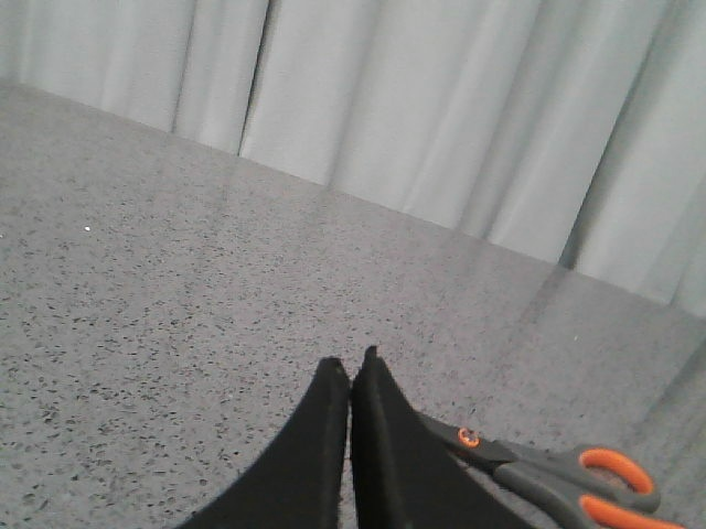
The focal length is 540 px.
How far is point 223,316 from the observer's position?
0.30 metres

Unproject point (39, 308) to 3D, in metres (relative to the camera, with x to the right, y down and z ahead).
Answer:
(-0.145, 0.030, 0.254)

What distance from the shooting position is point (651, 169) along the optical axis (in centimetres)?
61.5

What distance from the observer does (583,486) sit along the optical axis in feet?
0.88

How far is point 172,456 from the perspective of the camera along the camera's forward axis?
205 millimetres

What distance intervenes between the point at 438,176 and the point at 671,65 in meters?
0.27

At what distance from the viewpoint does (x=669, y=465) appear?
33.0 centimetres

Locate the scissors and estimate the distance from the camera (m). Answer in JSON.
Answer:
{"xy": [552, 479], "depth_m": 0.261}

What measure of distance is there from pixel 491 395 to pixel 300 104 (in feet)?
1.21

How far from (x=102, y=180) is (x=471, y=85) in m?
0.36

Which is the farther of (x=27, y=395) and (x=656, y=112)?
(x=656, y=112)

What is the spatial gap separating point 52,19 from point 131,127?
5.20 inches

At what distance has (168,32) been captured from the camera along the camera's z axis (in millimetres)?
544

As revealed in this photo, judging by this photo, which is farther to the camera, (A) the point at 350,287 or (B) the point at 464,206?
(B) the point at 464,206

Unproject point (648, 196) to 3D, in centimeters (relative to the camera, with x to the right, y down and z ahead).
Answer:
(33.4, -5.2, 62.3)

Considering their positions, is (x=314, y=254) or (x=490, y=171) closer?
(x=314, y=254)

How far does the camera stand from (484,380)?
34.1cm

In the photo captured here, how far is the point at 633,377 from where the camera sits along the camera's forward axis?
1.407 ft
